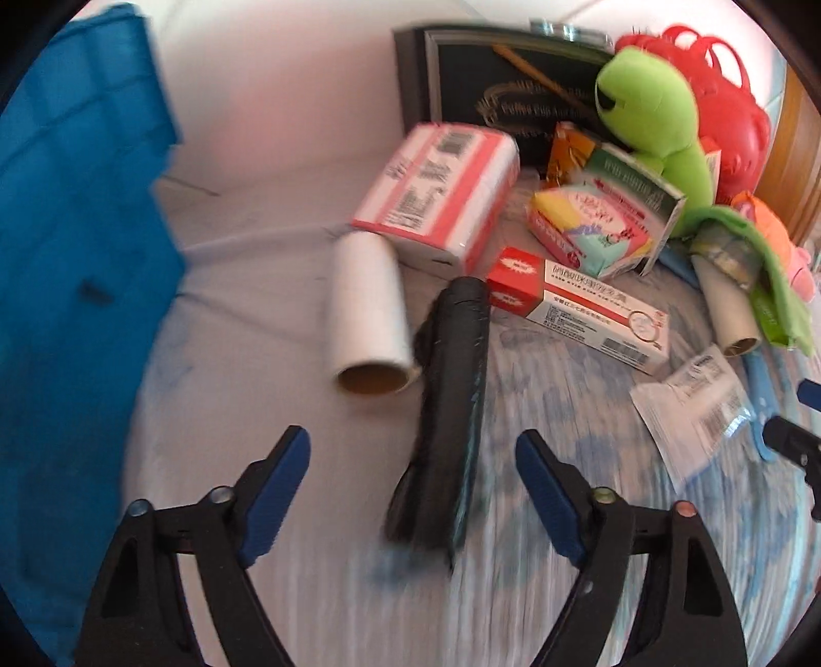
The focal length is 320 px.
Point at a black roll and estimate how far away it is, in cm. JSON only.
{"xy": [446, 411], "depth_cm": 13.9}
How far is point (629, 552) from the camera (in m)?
0.047
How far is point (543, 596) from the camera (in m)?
0.108
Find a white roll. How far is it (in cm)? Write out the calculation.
Position in the image: (367, 313)
Edge pixels: (326, 319), (405, 306)
Size in pixels = sqrt((405 - 326)^2 + (319 - 306)^2) = 80 px
Real size: about 4.3 cm
Depth = focal length * real size / size in pixels = 320 * 4.3 / 80 = 17.2 cm
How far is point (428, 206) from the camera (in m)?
0.183
